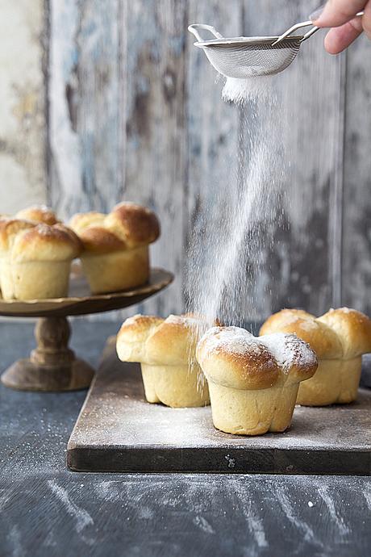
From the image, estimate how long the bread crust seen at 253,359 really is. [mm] approx. 79 mm
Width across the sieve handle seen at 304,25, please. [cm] approx. 1.2 cm
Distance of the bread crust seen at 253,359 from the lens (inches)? approx. 32.8 in
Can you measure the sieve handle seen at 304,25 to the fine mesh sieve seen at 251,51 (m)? approx. 0.047 m
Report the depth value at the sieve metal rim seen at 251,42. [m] approx. 0.873 m
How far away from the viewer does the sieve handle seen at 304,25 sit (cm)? approx. 85.3 cm
